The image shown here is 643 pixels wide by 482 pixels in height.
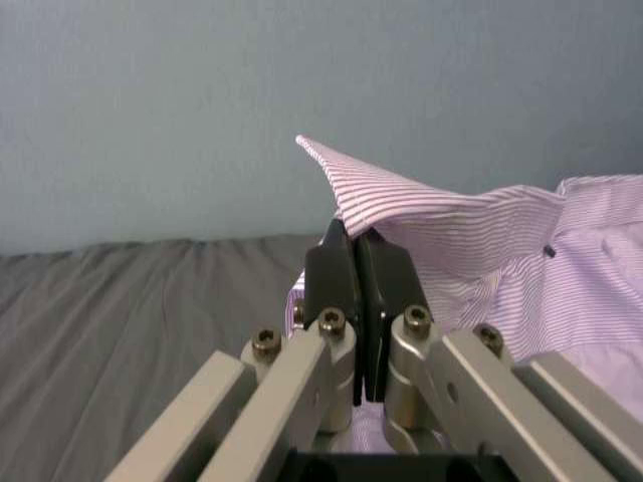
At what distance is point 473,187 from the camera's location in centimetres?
51.9

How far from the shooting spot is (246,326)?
47.5cm

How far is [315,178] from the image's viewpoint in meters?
0.54
